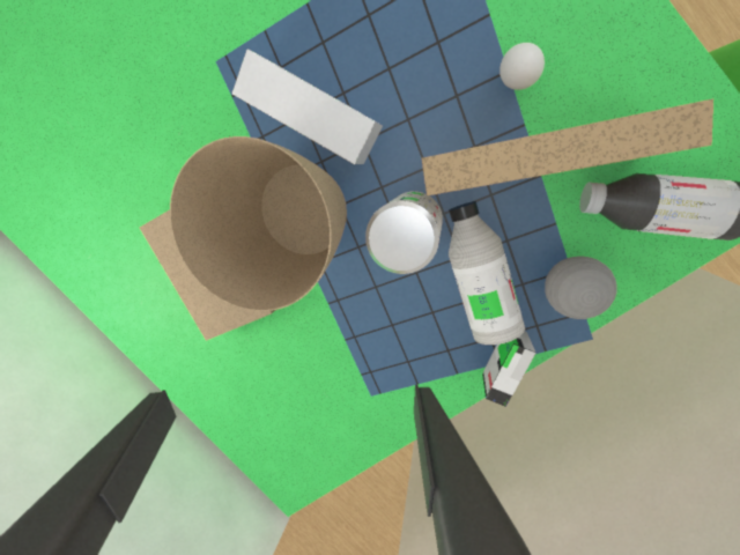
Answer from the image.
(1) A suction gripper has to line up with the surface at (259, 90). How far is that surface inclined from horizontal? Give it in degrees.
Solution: 0
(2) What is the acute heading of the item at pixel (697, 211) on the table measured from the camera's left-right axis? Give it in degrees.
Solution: 5
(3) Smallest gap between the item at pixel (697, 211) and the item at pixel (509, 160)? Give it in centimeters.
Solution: 1.9
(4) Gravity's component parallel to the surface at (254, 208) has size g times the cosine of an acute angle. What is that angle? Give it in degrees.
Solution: 13
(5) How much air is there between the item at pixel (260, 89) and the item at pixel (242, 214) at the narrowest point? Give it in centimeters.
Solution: 2.0
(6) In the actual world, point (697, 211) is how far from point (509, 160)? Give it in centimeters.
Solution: 18.6
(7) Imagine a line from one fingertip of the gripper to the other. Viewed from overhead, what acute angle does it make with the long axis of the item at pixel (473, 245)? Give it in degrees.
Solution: 71
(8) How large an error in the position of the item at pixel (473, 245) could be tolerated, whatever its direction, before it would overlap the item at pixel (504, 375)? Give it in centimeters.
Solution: 0.6
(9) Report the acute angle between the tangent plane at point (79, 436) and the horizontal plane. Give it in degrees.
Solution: 90
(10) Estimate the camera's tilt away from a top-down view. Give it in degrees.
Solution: 21
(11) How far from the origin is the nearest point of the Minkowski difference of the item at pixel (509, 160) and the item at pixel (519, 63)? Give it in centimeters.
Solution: 4.7
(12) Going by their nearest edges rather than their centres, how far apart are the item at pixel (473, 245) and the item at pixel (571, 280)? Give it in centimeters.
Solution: 3.0
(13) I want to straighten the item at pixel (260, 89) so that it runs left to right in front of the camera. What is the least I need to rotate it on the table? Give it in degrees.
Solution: 28
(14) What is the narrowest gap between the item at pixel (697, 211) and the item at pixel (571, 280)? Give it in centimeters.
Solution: 3.7
